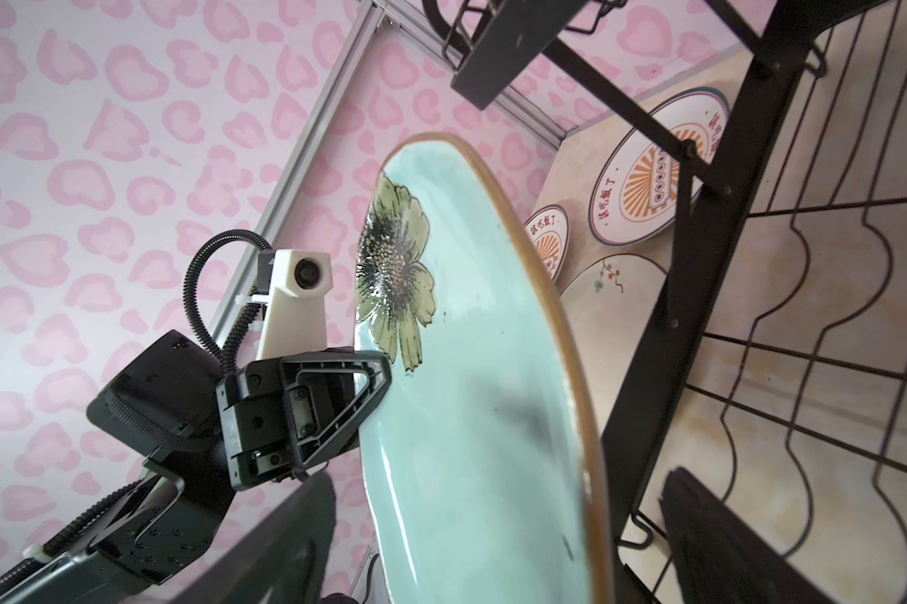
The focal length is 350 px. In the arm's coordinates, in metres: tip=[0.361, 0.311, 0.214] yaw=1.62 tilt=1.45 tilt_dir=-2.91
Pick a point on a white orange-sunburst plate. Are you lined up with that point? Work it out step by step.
White orange-sunburst plate: pixel (633, 201)
Where the gripper would land, going straight down: (846, 596)
Offset right in the image ≈ 0.019 m, after correcting for the viewing angle (in raw pixels, the point is left of the landing spot)
Offset up in the image ≈ 0.344 m
Image right, in the arm's axes = (cos(yaw), sin(yaw)) = (cos(1.62), sin(1.62)) = (-0.049, 0.999)
Image up, in the arm's axes = (-sin(yaw), cos(yaw)) = (-0.999, -0.049)
Move = offset right × image right + offset up × image up = 0.019 × (-0.049, 0.999) + 0.344 × (-0.999, -0.049) = (-0.345, 0.002) m
Target = tip + move = (0.361, 0.311) + (-0.345, 0.002) = (0.016, 0.313) m
Distance to move = √((-0.345)² + 0.002²) = 0.345 m
Lined up (within 0.02 m)? 0.345 ≥ 0.02, so no
